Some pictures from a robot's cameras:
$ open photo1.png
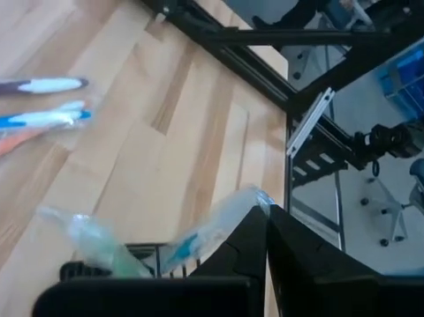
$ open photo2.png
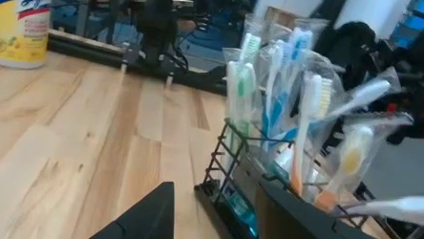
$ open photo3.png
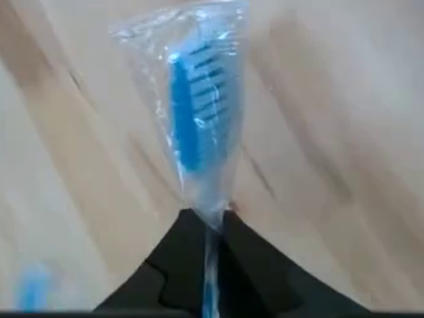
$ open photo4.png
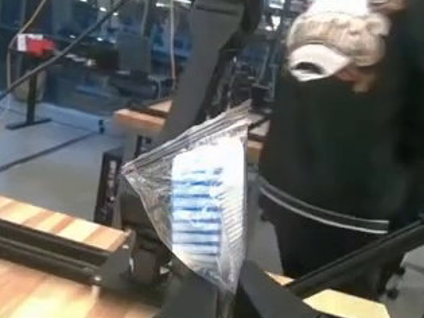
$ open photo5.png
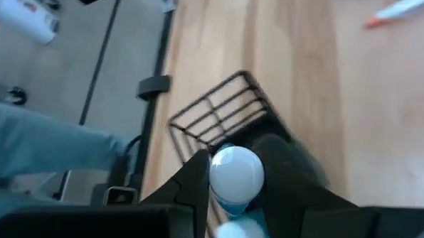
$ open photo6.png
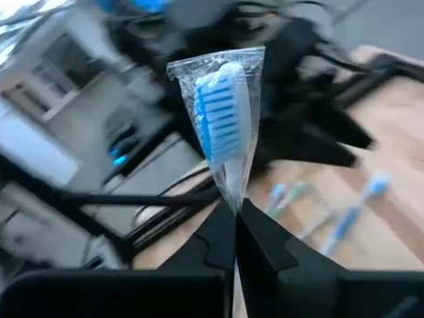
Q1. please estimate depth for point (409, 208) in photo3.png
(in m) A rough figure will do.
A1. Around 0.18 m.

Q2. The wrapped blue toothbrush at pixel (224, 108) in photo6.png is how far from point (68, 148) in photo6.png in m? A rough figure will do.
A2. approx 4.91 m

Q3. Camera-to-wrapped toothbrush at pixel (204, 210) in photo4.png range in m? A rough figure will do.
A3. 0.10 m or so.

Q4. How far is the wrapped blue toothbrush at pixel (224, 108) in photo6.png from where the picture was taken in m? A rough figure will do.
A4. Roughly 0.10 m from the viewpoint.

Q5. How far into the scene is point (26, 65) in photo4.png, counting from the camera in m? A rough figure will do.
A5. I'd say 4.29 m.

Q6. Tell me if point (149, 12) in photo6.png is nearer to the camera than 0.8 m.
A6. Yes

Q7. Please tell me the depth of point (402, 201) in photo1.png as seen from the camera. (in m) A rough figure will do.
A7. About 2.79 m.

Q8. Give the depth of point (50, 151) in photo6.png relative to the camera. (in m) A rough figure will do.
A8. Roughly 3.98 m from the viewpoint.

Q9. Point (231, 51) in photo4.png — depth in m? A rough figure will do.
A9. 0.55 m or so.

